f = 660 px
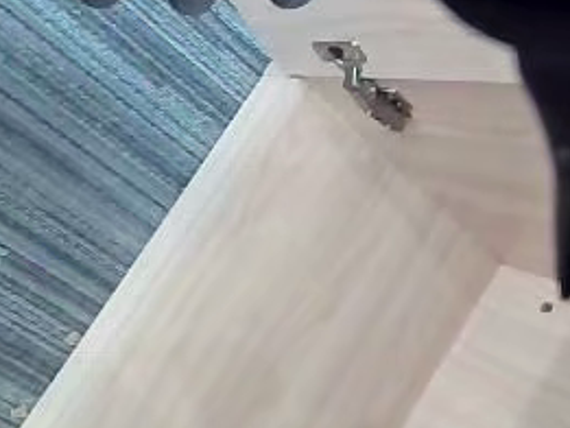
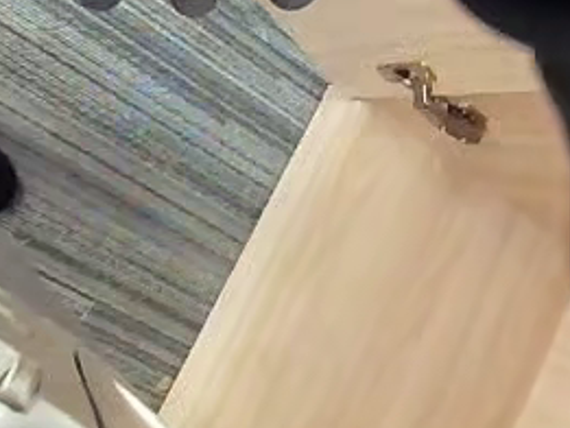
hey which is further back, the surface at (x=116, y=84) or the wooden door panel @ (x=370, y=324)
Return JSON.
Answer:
{"answer": "wooden door panel @ (x=370, y=324)"}
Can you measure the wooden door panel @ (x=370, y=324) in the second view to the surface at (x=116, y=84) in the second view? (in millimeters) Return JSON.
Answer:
{"answer_mm": 342}
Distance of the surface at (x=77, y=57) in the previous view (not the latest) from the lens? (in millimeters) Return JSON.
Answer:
{"answer_mm": 589}
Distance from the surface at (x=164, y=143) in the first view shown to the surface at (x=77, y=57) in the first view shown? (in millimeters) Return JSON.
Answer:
{"answer_mm": 124}
